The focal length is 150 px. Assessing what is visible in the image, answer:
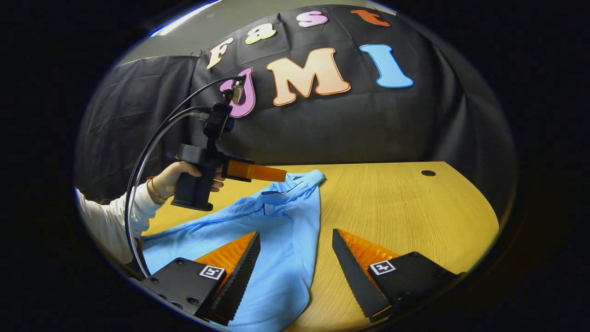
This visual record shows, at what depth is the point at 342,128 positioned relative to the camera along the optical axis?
578 millimetres

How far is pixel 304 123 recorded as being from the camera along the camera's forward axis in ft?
2.078

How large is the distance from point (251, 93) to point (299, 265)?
2.666ft

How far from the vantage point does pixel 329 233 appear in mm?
225

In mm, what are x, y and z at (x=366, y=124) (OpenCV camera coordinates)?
(290, -210, 529)

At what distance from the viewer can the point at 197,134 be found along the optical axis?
88.7 centimetres

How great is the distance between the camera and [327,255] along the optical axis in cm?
17.6

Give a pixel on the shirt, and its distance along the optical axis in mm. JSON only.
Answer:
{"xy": [281, 240], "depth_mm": 229}

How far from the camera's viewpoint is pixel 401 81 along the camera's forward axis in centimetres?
37.9

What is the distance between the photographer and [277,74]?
576 millimetres

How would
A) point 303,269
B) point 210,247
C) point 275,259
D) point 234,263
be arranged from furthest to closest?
point 210,247
point 275,259
point 303,269
point 234,263

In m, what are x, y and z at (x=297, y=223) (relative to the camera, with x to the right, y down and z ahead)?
(0.004, 0.111, 0.254)

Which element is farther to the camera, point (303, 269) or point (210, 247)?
point (210, 247)

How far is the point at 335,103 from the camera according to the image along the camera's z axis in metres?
0.543

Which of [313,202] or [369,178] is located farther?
[369,178]

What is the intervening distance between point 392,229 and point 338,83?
613 millimetres

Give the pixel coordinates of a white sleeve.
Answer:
[105, 222]

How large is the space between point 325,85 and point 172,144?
39.56 inches

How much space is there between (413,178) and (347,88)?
0.467m
